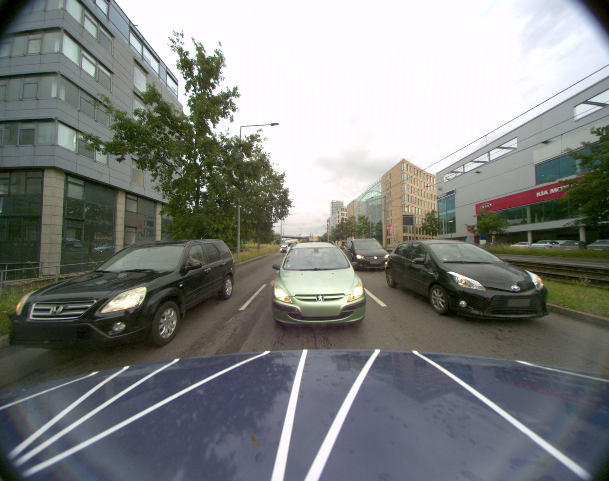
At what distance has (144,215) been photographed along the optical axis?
76.5 ft

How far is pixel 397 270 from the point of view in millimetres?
6057

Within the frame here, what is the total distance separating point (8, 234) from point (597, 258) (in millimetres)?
49160

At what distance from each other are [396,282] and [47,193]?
2320 cm

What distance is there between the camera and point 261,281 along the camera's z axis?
9251 mm

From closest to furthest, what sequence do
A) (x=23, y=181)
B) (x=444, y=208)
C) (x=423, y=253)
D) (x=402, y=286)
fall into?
(x=423, y=253), (x=402, y=286), (x=23, y=181), (x=444, y=208)

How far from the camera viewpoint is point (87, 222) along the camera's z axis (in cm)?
1754

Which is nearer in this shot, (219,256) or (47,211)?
(219,256)

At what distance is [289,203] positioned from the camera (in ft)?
86.7

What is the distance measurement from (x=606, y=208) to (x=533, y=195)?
61.8 ft

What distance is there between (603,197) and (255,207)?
2957cm

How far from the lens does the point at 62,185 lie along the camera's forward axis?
1567 centimetres

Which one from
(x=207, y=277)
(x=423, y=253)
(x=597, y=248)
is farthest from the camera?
(x=597, y=248)

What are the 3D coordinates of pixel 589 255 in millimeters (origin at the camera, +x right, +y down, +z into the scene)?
(24526, 1050, 18458)

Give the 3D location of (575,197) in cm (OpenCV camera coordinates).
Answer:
(2113, -357, 1678)

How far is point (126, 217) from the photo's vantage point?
21.1m

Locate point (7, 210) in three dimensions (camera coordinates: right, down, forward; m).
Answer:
(-21.37, -2.30, 15.35)

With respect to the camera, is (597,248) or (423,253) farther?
(597,248)

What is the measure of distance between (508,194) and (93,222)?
55.4 meters

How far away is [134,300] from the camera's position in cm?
297

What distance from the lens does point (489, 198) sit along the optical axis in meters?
39.6

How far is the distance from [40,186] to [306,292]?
1073 inches
